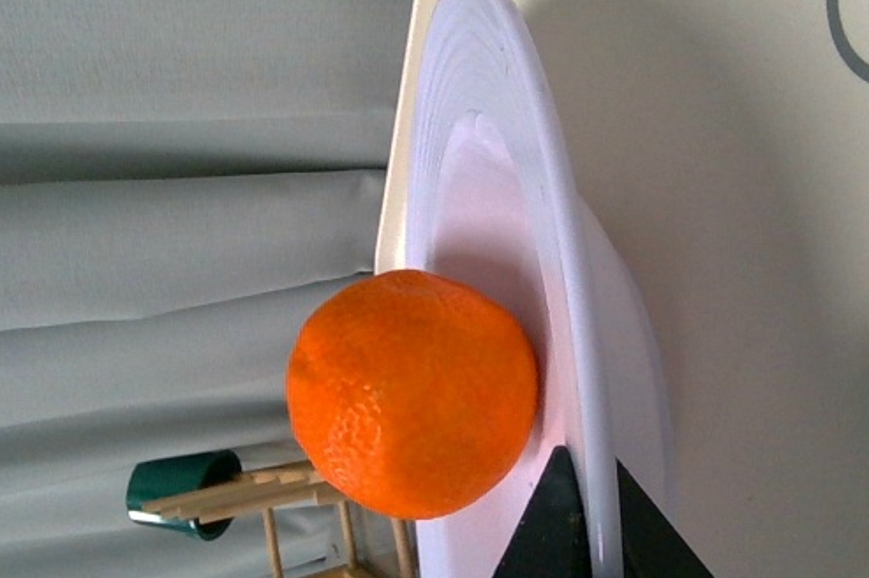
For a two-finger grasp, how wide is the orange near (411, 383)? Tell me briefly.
The true width of the orange near (411, 383) is 57 mm.

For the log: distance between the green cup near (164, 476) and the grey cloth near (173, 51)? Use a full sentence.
The actual distance between the green cup near (164, 476) and the grey cloth near (173, 51) is close to 398 mm.

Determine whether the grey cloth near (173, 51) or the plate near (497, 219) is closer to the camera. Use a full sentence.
Between the grey cloth near (173, 51) and the plate near (497, 219), the one more in the foreground is the plate.

